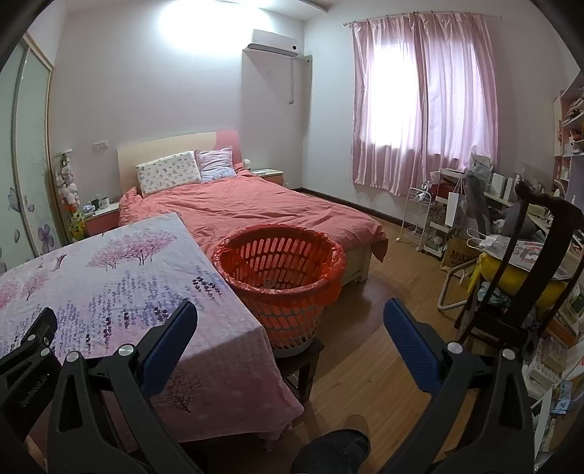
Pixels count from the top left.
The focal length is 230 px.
Q: Which is nearest the camera out of the point at column 352, row 393 and the point at column 219, row 113?
A: The point at column 352, row 393 is the nearer one.
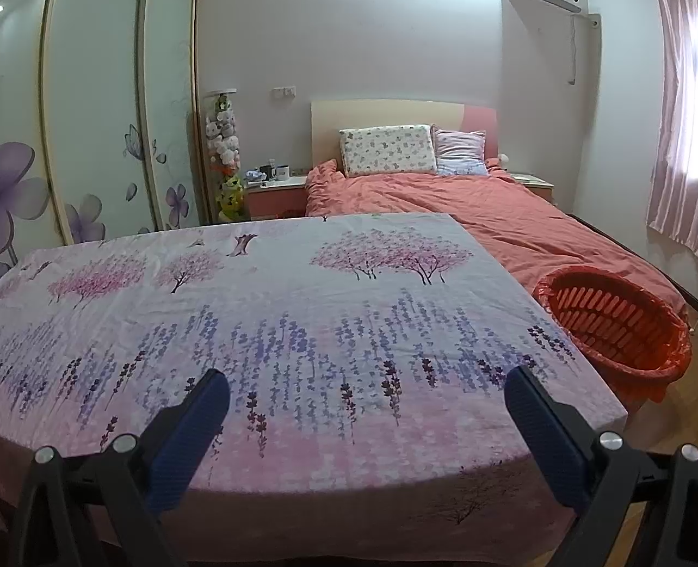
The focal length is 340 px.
Q: Which is nearest the camera out of the point at column 145, row 159 and the point at column 175, row 227?
A: The point at column 145, row 159 is the nearer one.
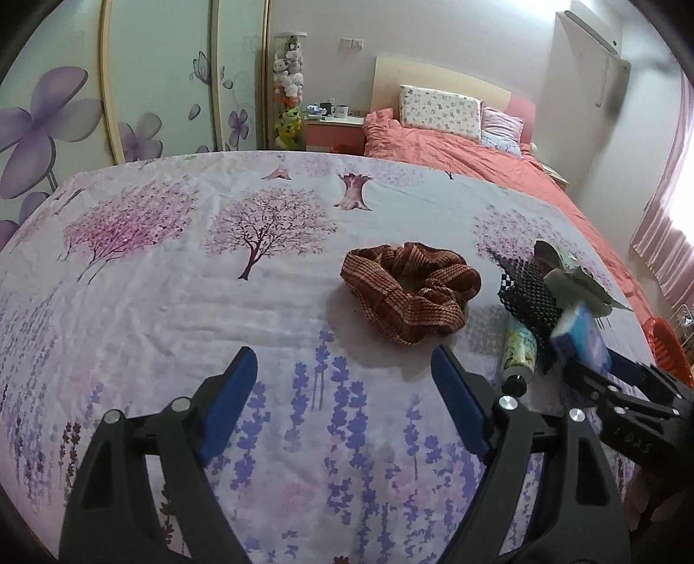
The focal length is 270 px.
Q: Which is nearest the camera out of the point at column 386, row 61 and the point at column 202, row 119?
A: The point at column 202, row 119 is the nearer one.
